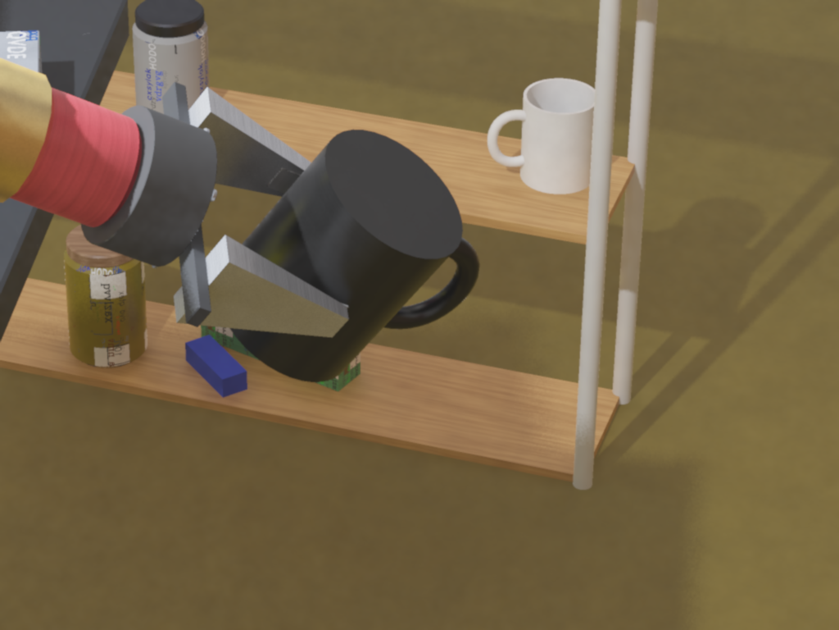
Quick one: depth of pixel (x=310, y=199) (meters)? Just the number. 1.11
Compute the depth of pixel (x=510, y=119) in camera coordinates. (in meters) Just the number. 2.69
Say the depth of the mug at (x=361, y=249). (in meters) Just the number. 1.10
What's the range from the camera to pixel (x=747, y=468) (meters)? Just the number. 2.84
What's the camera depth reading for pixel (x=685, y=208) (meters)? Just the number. 3.27
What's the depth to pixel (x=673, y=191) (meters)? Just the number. 3.30
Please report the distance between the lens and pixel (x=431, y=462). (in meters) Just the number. 2.84
